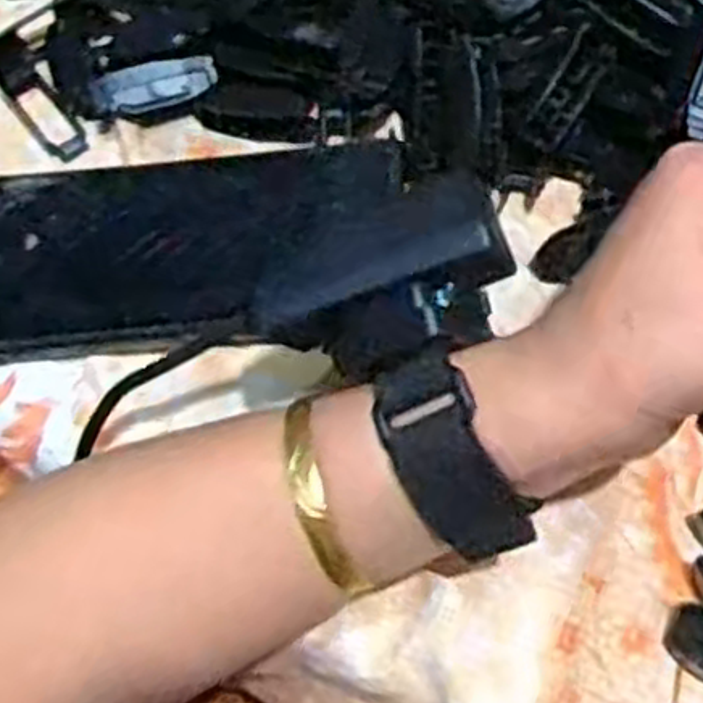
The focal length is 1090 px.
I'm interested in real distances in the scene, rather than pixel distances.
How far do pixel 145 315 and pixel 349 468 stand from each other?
12.6 centimetres

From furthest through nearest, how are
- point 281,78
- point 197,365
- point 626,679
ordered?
point 281,78 > point 197,365 > point 626,679

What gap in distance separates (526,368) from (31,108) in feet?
0.887

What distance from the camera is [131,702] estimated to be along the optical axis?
0.330m

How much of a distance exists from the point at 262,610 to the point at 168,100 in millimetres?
208

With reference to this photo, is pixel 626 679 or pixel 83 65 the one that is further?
pixel 83 65

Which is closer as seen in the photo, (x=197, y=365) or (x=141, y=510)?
(x=141, y=510)

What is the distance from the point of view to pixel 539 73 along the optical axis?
39.5 cm

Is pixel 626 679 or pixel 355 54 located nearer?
pixel 626 679

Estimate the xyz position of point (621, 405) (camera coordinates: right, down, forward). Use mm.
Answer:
(66, 13, 267)

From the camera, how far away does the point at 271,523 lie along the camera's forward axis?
1.090ft

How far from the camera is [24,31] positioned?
0.468 m

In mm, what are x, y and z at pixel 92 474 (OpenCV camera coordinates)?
(-74, 34, 341)

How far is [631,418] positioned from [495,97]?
171 millimetres

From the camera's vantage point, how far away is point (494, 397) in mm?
282

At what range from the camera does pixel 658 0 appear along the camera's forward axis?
1.251 feet

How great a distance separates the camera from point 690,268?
0.258 metres

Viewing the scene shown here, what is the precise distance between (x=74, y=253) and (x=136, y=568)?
13.1cm

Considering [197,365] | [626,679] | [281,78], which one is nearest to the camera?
[626,679]

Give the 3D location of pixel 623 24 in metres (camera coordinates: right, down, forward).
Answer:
(0.100, -0.120, 0.383)

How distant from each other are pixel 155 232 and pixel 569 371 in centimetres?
19.5

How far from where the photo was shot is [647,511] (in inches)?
13.48

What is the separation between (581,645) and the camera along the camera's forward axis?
333 mm
